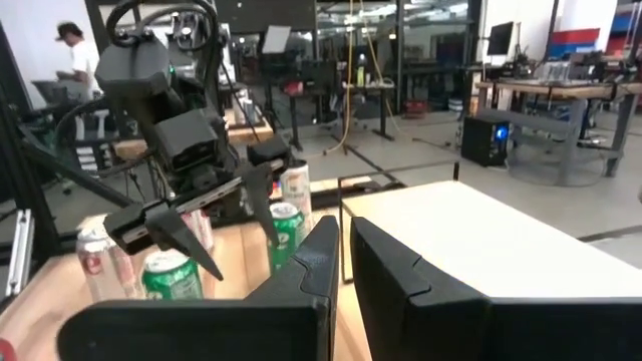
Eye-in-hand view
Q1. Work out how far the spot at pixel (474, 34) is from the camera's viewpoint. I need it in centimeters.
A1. 491.1 centimeters

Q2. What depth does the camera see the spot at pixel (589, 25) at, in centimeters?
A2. 393.2 centimeters

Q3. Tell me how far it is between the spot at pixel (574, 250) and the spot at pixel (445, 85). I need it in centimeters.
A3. 547.9 centimeters

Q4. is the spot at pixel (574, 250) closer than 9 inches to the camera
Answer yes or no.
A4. No

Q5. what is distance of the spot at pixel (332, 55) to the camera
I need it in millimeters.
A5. 4739 millimeters

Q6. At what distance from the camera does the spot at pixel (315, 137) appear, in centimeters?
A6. 472.5 centimeters

